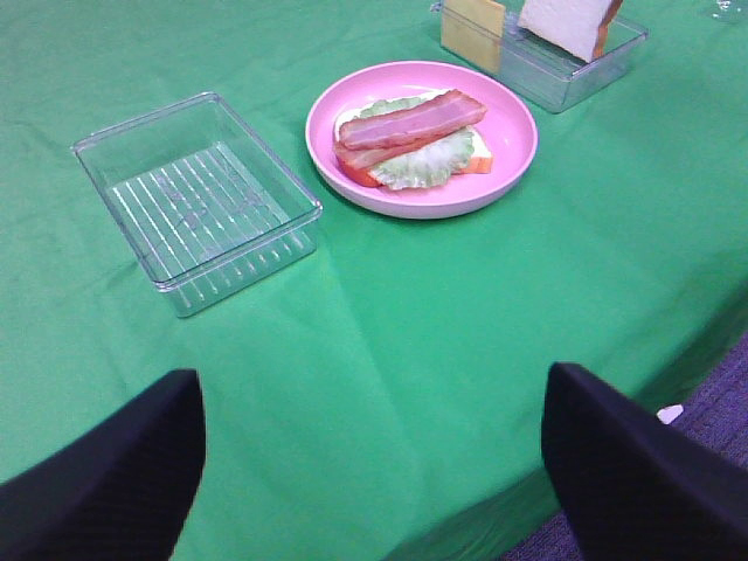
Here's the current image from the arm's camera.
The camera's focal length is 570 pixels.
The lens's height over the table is 36 centimetres.
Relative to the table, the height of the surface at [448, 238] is 0 centimetres.
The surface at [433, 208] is 2 centimetres above the table.
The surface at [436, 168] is 2 centimetres above the table.
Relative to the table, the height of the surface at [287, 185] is 4 centimetres.
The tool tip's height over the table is 24 centimetres.
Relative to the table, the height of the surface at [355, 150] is 3 centimetres.
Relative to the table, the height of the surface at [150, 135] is 3 centimetres.
